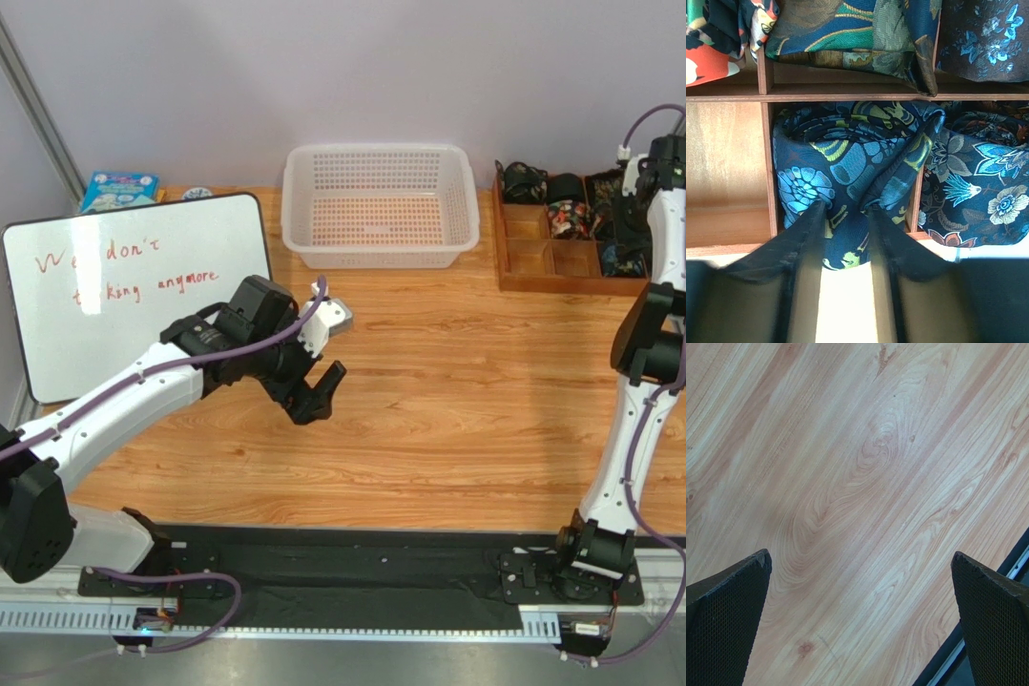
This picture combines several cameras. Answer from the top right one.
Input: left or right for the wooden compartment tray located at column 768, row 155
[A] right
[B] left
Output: B
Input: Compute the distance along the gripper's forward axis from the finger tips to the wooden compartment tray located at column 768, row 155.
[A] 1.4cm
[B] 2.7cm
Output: B
